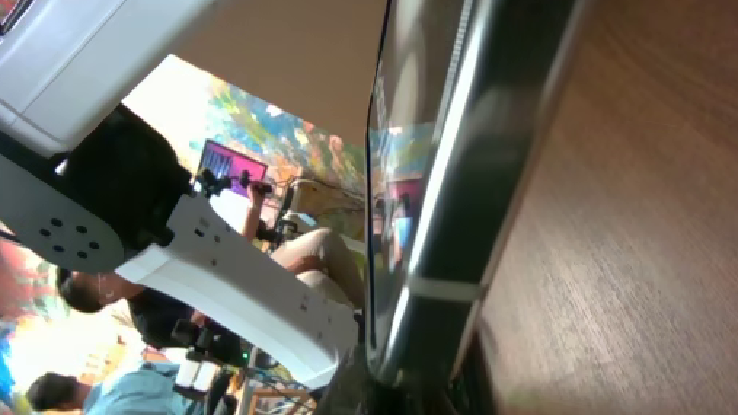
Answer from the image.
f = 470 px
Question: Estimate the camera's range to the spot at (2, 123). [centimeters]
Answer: 26.8

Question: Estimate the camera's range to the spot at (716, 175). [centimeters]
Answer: 32.6

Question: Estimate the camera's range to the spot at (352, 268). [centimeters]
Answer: 192.2

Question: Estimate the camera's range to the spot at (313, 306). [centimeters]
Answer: 42.1

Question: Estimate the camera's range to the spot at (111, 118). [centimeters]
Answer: 31.9

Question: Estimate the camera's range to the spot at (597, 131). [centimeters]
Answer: 46.9

